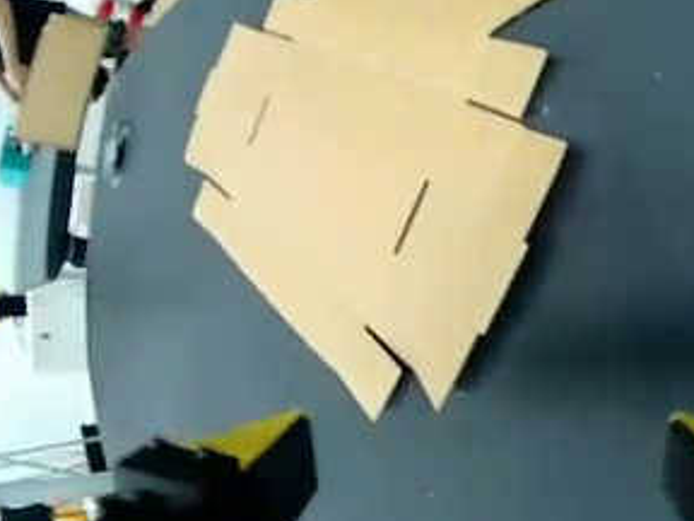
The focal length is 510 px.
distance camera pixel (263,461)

Its depth is about 90 mm.

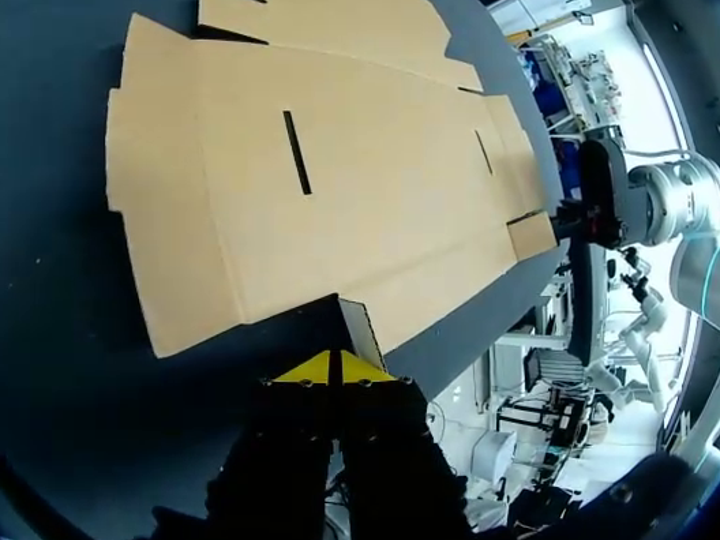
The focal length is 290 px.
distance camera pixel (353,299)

Its depth is about 141 mm.

